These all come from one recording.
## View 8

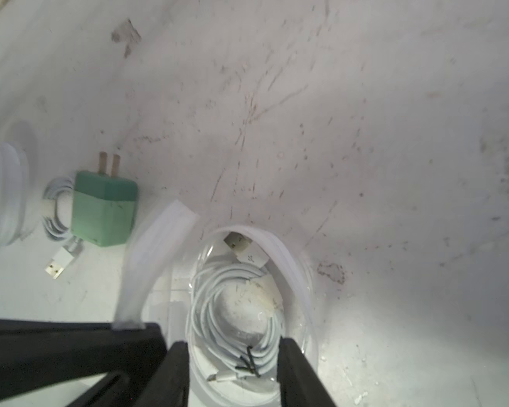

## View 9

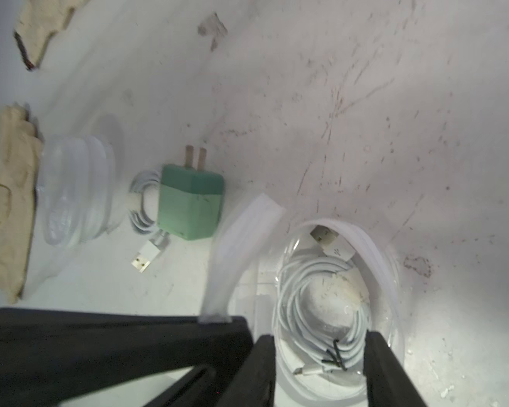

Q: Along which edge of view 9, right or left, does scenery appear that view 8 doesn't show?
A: left
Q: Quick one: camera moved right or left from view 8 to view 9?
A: left
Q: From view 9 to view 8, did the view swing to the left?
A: no
